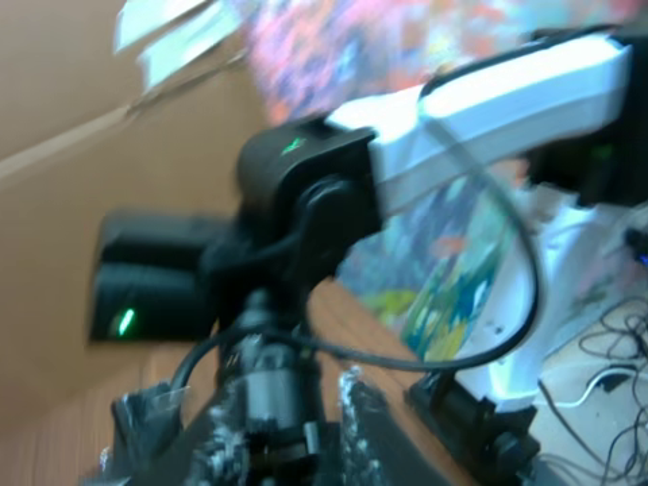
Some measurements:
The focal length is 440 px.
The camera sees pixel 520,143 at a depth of two hundred seventy-four millimetres.
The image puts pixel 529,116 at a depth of two hundred sixty-eight millimetres.
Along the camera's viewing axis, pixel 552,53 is two hundred seventy-four millimetres out.
